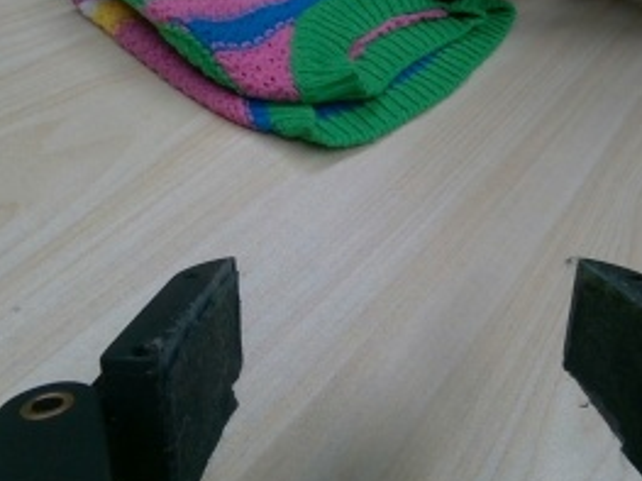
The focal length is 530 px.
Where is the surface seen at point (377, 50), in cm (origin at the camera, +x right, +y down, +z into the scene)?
(2.3, -7.8, 22.0)

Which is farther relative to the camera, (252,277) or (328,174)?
(328,174)

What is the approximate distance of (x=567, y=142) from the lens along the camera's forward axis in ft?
0.693

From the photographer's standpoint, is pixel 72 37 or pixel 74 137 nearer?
pixel 74 137

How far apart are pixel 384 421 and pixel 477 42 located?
0.591 feet

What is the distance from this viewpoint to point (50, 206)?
0.167 m

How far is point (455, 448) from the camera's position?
0.439ft

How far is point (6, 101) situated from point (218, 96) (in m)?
0.071

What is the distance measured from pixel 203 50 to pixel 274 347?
112mm

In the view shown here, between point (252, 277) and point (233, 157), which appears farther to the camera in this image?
point (233, 157)

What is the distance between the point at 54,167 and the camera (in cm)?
17.6

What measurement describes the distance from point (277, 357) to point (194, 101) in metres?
0.106

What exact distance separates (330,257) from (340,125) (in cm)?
5.6

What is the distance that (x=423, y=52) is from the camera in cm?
22.5

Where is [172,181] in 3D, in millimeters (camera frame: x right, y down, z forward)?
(-48, -19, 178)

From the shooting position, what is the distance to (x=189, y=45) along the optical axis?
196 millimetres

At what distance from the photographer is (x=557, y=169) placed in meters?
0.201

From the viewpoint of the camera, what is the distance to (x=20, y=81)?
19.7 cm

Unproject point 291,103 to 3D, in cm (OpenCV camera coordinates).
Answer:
(-1.0, -4.9, 19.4)

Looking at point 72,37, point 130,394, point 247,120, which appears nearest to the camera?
point 130,394

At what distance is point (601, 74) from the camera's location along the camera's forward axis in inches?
9.57

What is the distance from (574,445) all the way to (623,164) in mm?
124

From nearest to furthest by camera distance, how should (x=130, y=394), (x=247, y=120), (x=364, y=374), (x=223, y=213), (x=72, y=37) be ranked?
(x=130, y=394), (x=364, y=374), (x=223, y=213), (x=247, y=120), (x=72, y=37)
